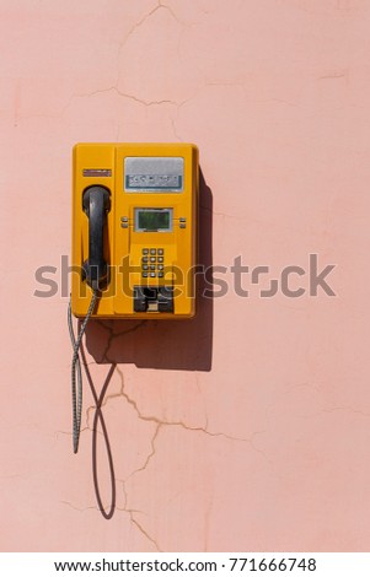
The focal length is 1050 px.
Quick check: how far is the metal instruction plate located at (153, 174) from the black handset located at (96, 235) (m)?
Approximately 0.17 m
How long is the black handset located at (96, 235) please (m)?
Approximately 0.21 m
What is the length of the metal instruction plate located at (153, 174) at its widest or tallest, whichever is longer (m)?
Approximately 0.12 m
